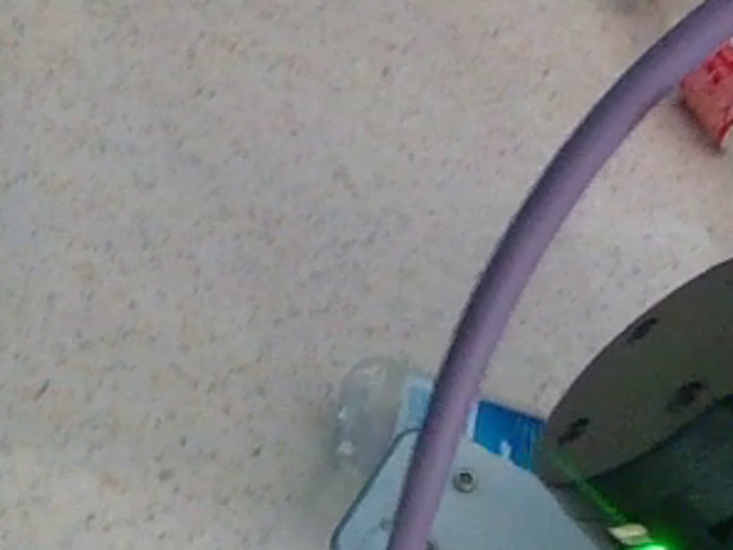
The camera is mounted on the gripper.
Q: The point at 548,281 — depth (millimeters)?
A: About 462 mm from the camera.
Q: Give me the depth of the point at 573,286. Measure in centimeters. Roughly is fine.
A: 46 cm, roughly.
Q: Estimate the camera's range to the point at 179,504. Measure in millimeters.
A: 372 mm, roughly.
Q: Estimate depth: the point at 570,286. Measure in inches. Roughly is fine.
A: The point at 570,286 sits about 18 in away.
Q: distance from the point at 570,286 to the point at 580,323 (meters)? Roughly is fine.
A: Just about 0.02 m.
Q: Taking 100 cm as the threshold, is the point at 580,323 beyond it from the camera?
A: No.
